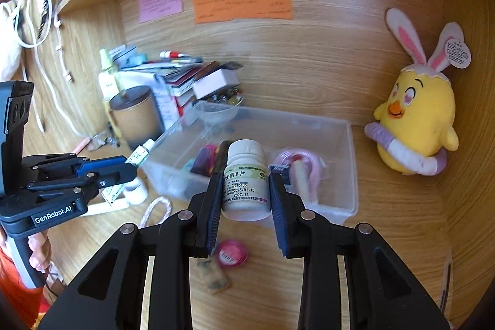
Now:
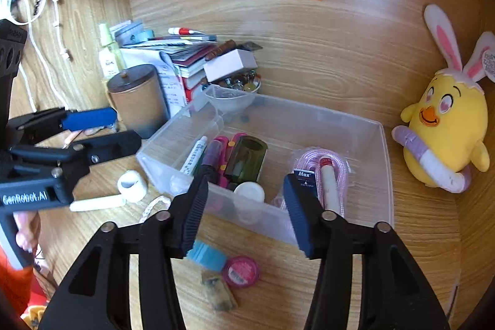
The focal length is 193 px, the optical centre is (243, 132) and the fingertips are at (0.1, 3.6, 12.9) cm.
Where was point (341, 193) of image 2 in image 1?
[314, 184]
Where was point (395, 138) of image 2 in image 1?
[367, 134]
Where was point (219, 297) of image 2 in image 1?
[212, 276]
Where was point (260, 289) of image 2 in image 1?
[249, 269]
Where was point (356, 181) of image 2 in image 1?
[330, 174]
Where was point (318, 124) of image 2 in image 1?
[294, 128]
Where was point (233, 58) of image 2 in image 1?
[217, 77]
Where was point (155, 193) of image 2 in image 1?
[155, 194]
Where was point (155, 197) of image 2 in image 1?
[155, 198]
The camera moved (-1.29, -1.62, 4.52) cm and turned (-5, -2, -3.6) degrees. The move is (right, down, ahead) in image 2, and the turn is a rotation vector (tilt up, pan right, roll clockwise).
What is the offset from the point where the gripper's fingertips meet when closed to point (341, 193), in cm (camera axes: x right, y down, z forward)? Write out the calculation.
In image 1: (314, 184)
Lens distortion: too large to triangulate
Depth by eye ≈ 19.0 cm
Right of the camera ≈ 11.0 cm
Down from the camera ≈ 7.0 cm
From the fingertips = (right, down, depth) − fingertips = (11.0, 7.0, 19.0) − (0.1, 3.6, 12.9) = (10.9, 3.4, 6.1) cm
Between the fingers? no
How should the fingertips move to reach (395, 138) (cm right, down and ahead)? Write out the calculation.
In image 1: (367, 134)
Lens distortion: too large to triangulate
Depth by eye ≈ 22.9 cm
Right of the camera ≈ 23.4 cm
Down from the camera ≈ 0.9 cm
From the fingertips = (right, down, depth) − fingertips = (23.4, 0.9, 22.9) − (0.1, 3.6, 12.9) = (23.3, -2.7, 10.0) cm
Between the fingers? no
